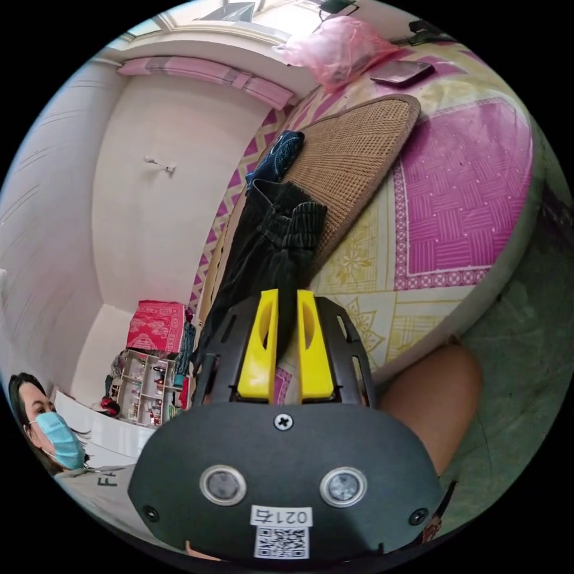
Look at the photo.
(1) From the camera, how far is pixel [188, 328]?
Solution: 116.9 cm
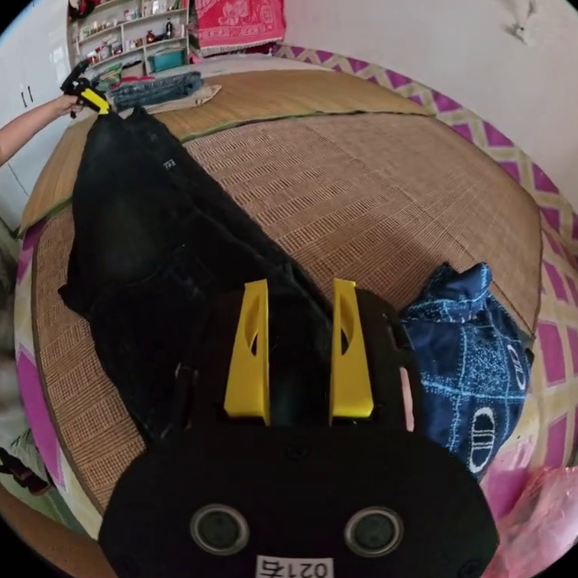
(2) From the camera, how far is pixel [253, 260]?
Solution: 31.3 cm
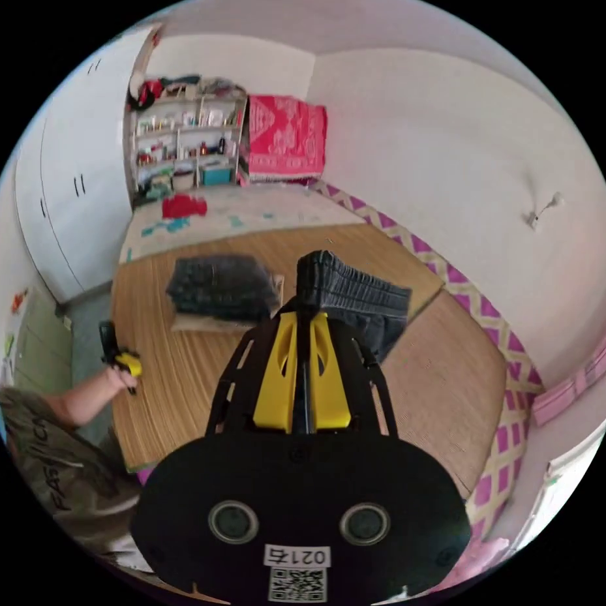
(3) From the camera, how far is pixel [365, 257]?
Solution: 135.9 cm
